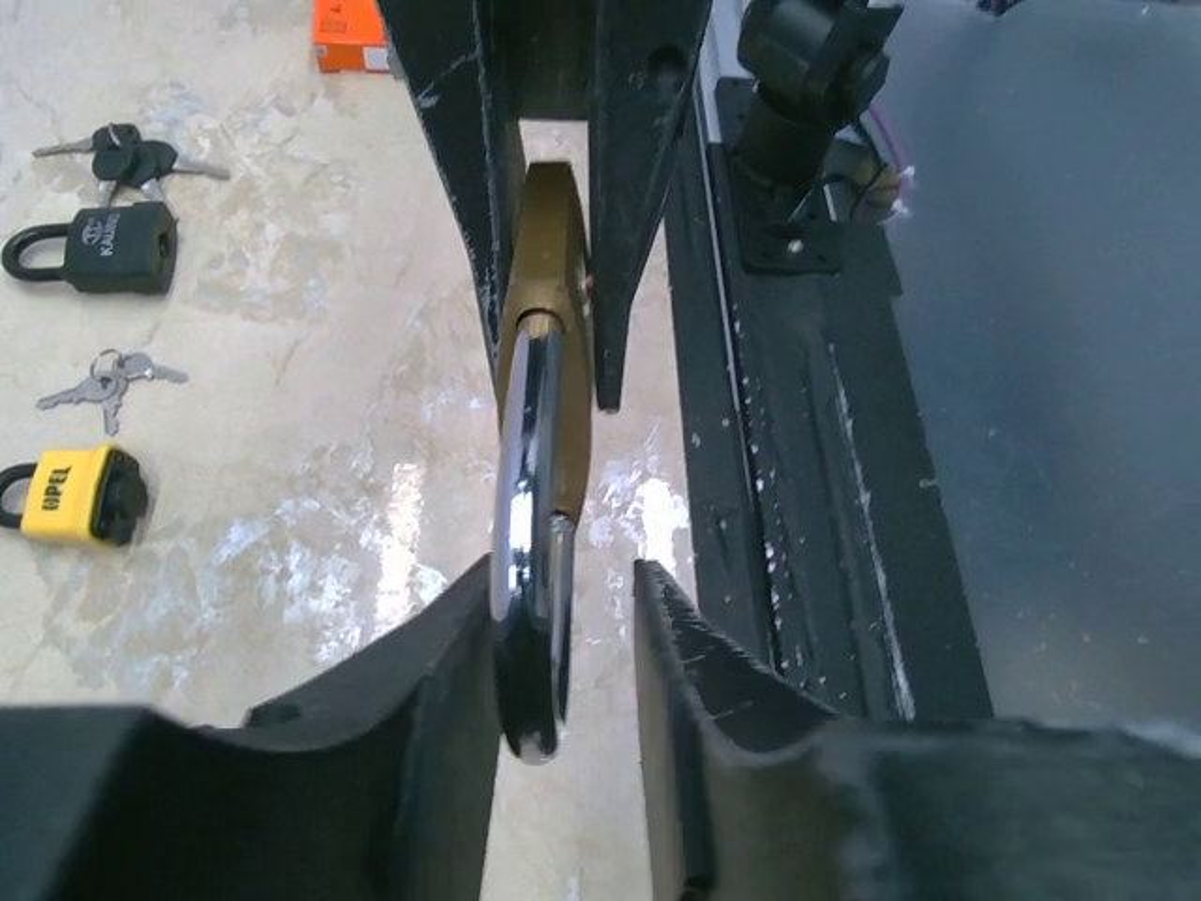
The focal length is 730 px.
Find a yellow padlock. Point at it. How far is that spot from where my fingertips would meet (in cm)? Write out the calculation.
Where the fingertips would meet: pixel (571, 577), depth ≈ 14.8 cm
Yellow padlock: pixel (72, 498), depth ≈ 34.2 cm
Ahead = object depth - fingertip depth = 34.2 - 14.8 = 19.4 cm
Right of the fingertips ≈ -24.7 cm
Down from the fingertips ≈ -0.5 cm
Total distance = √(ahead² + right² + down²) = √(19.4² + (-24.7)² + (-0.5)²) = 31.4 cm
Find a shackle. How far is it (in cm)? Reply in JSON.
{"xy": [532, 545], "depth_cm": 10.2}
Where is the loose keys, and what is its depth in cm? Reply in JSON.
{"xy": [109, 383], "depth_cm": 40.1}
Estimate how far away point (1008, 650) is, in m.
0.39
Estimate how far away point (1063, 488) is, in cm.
44.3
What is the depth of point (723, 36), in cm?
61.4
